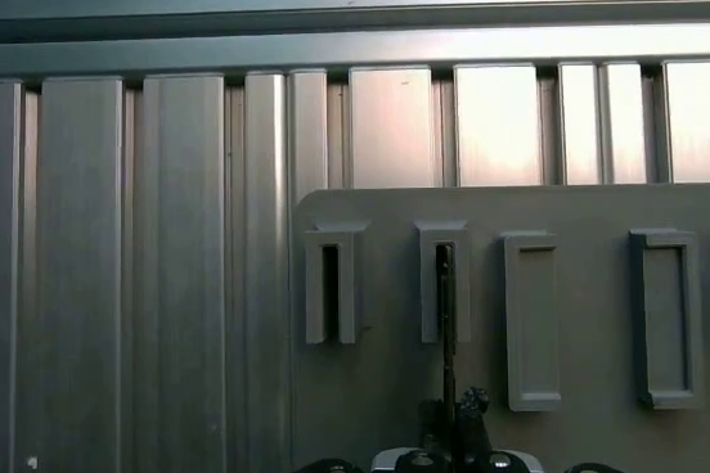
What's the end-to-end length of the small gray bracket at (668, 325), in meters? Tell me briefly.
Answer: The span of the small gray bracket at (668, 325) along its longest direction is 0.059 m.
